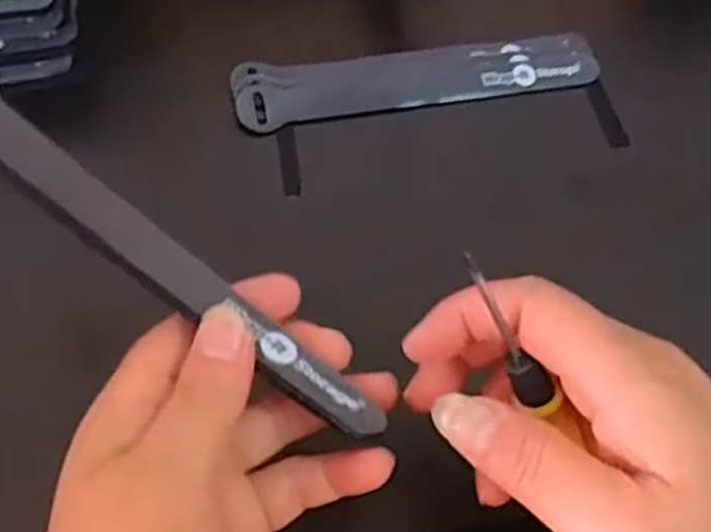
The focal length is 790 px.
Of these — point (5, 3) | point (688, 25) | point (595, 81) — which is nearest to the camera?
point (5, 3)

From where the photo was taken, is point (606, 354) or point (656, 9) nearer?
point (606, 354)

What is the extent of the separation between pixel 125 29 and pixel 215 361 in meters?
0.312

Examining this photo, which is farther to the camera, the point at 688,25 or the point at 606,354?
the point at 688,25

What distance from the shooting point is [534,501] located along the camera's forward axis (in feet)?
0.748

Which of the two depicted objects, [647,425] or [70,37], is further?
[70,37]

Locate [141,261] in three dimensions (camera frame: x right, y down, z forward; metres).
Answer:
(-0.072, -0.002, 0.266)

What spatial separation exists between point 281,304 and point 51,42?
21.7 centimetres

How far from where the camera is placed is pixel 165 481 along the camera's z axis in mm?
224

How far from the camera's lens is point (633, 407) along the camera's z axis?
0.224m

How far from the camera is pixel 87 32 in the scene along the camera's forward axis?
0.479 metres

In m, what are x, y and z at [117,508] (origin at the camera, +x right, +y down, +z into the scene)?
(-0.066, 0.067, 0.221)

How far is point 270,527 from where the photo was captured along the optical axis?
27.9 cm

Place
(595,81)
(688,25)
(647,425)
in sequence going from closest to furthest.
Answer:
(647,425), (595,81), (688,25)

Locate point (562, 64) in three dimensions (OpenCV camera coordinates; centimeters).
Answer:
(11.5, -11.2, 44.0)

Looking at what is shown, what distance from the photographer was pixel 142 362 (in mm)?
259

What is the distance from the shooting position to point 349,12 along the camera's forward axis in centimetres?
51.6

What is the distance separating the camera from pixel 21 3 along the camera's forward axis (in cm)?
37.8

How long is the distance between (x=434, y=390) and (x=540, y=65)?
0.239 meters

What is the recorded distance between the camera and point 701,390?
23.1 centimetres

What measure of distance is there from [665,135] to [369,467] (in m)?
0.267

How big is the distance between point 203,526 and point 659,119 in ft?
1.105

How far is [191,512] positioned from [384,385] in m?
0.087
